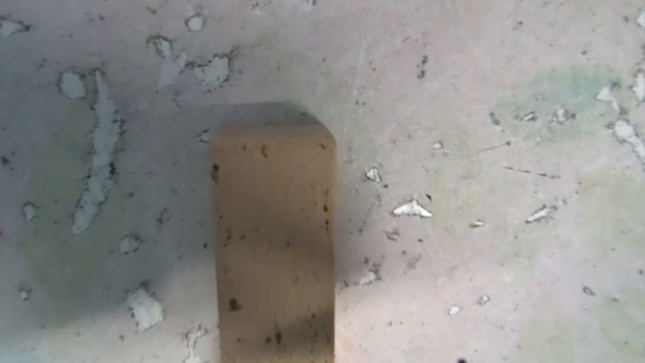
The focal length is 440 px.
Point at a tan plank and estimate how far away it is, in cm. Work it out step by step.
Location: (274, 166)
Endpoints: (219, 303), (334, 299)
Size in pixels = √((334 - 219)² + (303 - 299)²) = 115 px
True size ≈ 2.8 cm
Distance from the camera = focal length × true size / size in pixels = 440 × 2.8 / 115 = 10.7 cm
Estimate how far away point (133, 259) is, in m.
0.12
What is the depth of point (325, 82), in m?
0.11
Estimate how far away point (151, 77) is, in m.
0.11
